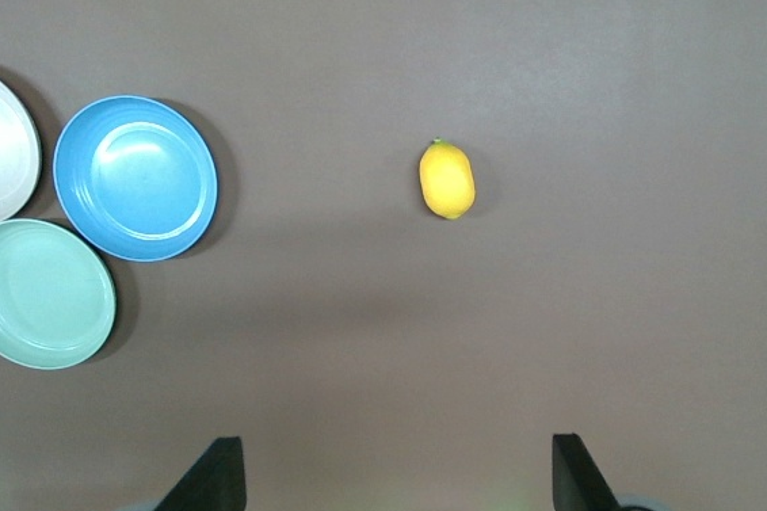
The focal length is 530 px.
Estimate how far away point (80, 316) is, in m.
0.677
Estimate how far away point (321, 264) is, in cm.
66.3
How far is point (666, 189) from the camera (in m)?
0.628
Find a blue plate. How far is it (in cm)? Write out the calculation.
Position in the image: (134, 167)
Endpoints: (136, 96), (136, 260)
Apparent span = 260 - 96 = 164 px
Real span ≈ 19.6 cm
Distance from the camera = focal length * real span / apparent span = 530 * 19.6 / 164 = 63.3 cm
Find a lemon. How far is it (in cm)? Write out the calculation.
Position in the image: (445, 164)
Endpoints: (438, 138), (454, 219)
Apparent span = sqrt((454 - 438)^2 + (219 - 138)^2) = 83 px
Real span ≈ 9.4 cm
Distance from the camera = focal length * real span / apparent span = 530 * 9.4 / 83 = 60.0 cm
